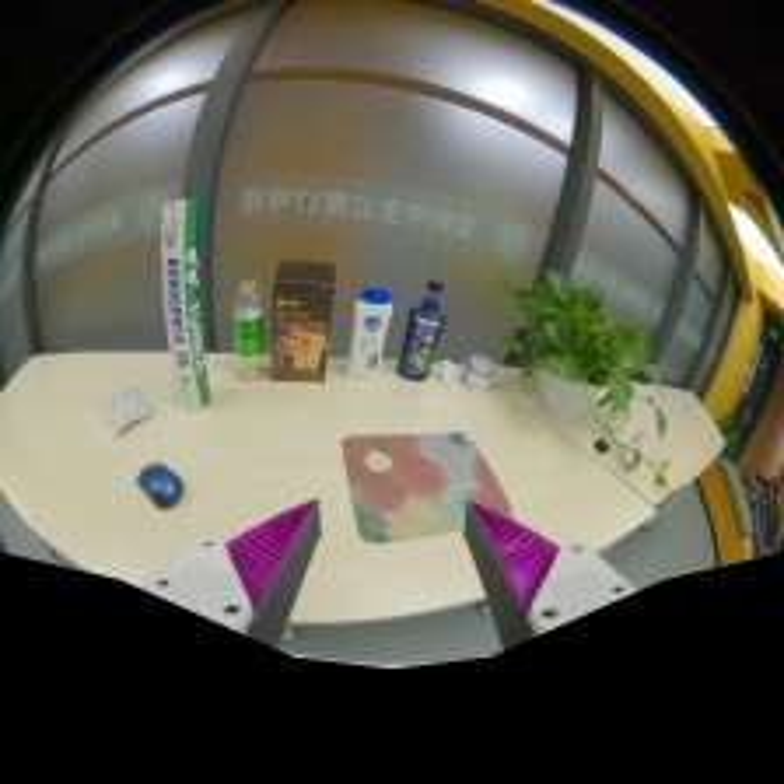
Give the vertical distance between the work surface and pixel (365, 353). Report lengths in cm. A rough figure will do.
7 centimeters.
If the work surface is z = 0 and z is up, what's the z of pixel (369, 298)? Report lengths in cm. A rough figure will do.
19 centimeters.
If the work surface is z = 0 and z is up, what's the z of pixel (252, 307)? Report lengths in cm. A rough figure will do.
16 centimeters.
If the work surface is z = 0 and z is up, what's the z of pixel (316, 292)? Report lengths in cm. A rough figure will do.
20 centimeters.
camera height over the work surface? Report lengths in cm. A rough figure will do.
38 centimeters.
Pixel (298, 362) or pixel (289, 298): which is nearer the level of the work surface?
Pixel (298, 362).
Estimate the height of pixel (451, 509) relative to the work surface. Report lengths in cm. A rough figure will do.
0 centimeters.
